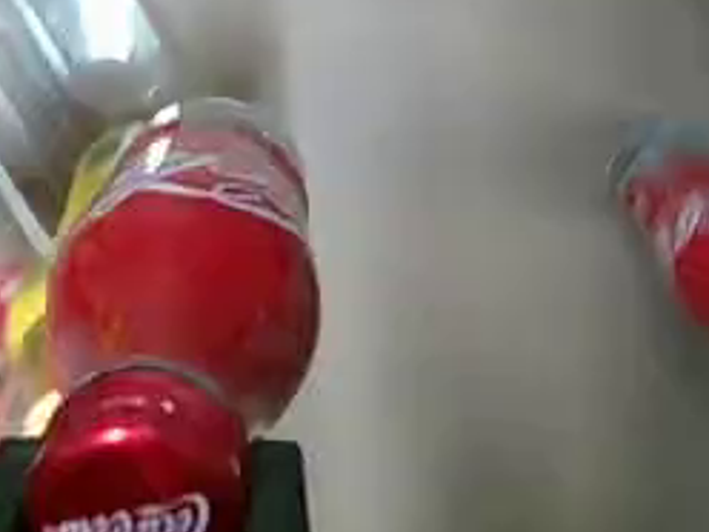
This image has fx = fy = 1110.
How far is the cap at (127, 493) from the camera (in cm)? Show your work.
Physical size ≈ 2.6 cm
Endpoints: (27, 493), (247, 493)
Size in the image = 247 − 27 = 220 px
Distance = focal length × physical size ÷ size in the image = 1110 × 2.6 ÷ 220 = 13.1 cm
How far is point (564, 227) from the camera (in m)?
0.558
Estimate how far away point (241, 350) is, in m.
0.170
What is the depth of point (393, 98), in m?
0.543
